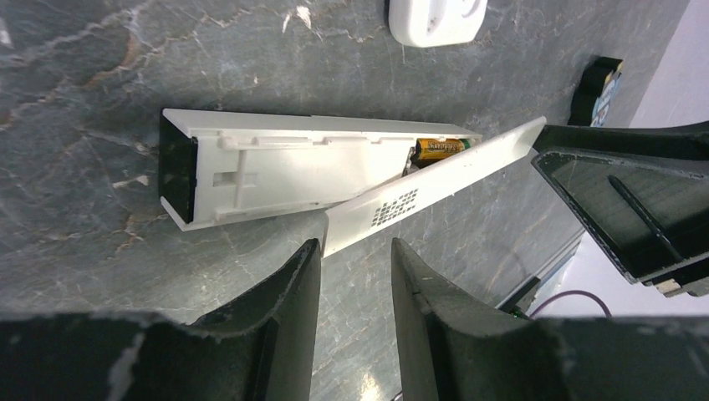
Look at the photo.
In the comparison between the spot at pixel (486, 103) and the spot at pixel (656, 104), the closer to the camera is the spot at pixel (486, 103).
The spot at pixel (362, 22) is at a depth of 13.4 centimetres.
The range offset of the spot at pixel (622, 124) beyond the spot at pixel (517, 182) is 19.0 centimetres.
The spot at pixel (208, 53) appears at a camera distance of 10.3 centimetres.
